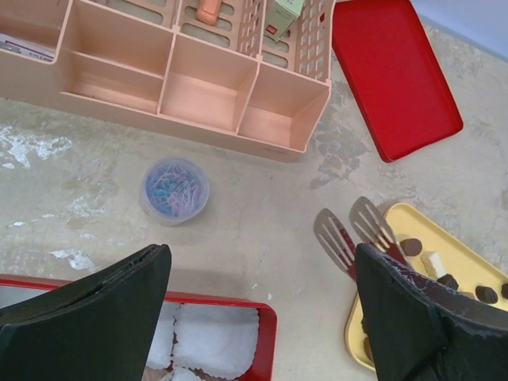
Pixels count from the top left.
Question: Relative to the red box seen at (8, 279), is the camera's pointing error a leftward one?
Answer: no

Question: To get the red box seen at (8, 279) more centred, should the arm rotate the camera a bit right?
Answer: no

